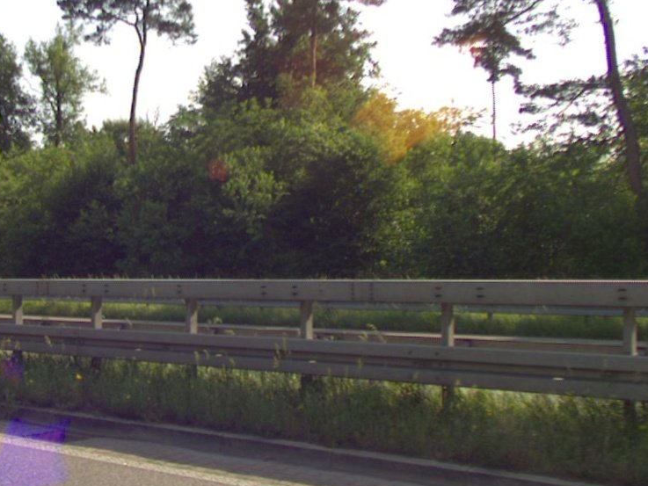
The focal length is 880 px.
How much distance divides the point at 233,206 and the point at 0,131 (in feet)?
123

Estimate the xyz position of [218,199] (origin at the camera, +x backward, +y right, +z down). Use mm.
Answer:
(-38595, -4613, -1897)

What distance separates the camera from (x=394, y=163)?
3796cm

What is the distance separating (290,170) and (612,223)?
45.8 ft

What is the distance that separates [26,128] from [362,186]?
40.1m

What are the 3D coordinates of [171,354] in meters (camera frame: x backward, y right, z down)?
(-8.60, -1.49, 1.07)

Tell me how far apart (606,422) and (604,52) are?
1230 inches

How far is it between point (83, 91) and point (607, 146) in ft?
143

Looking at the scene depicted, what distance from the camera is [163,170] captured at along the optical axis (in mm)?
40757

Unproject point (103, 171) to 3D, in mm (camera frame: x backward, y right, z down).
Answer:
(-42831, -10912, -3522)

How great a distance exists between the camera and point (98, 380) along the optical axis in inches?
337

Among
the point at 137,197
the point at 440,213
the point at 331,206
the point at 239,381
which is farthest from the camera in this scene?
the point at 137,197

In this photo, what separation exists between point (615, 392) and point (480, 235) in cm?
2768

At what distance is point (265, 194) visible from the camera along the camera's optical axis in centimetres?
3774

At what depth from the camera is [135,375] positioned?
28.0 feet

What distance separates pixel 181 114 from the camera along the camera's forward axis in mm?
47535

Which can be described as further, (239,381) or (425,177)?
(425,177)

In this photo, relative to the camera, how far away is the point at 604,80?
3525 centimetres

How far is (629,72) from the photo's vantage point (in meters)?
39.5

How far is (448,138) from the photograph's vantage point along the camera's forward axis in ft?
137

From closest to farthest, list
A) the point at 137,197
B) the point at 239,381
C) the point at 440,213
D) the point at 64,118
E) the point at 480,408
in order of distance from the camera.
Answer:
the point at 480,408
the point at 239,381
the point at 440,213
the point at 137,197
the point at 64,118

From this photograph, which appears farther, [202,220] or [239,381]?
[202,220]

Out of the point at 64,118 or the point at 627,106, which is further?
the point at 64,118
